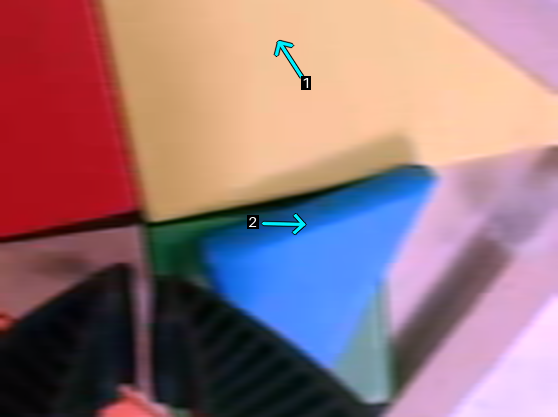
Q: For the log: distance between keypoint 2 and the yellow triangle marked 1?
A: 0.027 metres
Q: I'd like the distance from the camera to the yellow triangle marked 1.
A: 0.126 metres
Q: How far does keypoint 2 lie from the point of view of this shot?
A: 0.129 metres
